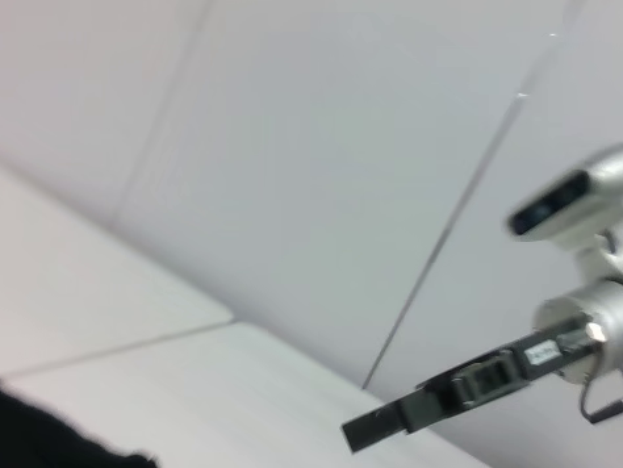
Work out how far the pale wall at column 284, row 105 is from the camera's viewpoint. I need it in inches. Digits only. 37.1
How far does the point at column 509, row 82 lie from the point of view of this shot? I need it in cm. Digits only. 87.1
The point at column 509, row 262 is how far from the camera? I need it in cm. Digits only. 87.7
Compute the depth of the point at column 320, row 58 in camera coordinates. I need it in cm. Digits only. 92.9
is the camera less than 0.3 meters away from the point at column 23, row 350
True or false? false
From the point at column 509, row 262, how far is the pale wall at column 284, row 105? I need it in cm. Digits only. 31.3
